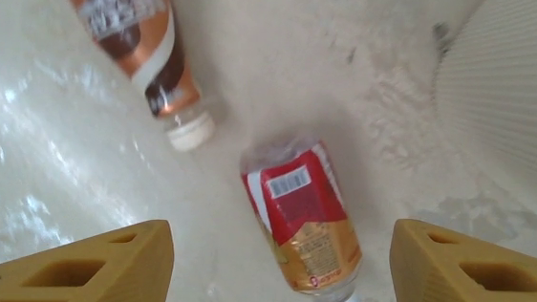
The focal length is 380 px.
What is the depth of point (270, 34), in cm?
28.1
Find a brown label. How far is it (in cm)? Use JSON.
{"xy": [129, 17], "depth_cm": 22.0}
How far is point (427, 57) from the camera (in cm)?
28.9
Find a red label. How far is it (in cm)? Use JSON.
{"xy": [304, 200], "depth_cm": 22.9}
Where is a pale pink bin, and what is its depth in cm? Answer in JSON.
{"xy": [521, 113], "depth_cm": 18.8}
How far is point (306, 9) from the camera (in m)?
0.281
